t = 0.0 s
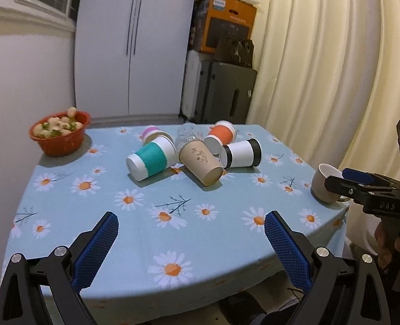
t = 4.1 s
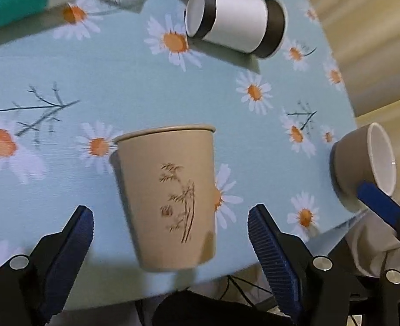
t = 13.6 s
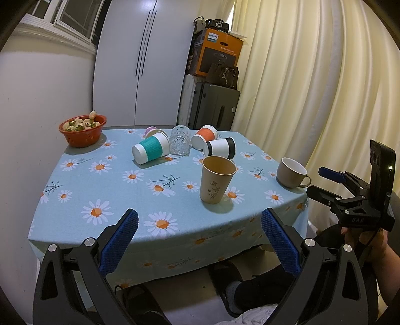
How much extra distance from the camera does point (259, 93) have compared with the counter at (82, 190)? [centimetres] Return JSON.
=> {"estimate_cm": 87.8}
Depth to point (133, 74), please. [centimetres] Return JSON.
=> {"estimate_cm": 129.1}
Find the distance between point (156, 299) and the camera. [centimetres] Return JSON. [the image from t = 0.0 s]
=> {"estimate_cm": 20.4}
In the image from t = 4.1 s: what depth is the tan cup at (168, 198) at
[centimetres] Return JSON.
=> {"estimate_cm": 15.5}
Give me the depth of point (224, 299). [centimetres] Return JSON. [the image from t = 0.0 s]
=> {"estimate_cm": 50.2}
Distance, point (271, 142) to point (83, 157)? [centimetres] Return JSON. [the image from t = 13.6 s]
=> {"estimate_cm": 121.8}
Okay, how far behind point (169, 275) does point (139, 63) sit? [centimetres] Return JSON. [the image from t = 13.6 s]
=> {"estimate_cm": 88.9}
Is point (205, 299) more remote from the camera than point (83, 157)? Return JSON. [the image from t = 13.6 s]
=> {"estimate": true}
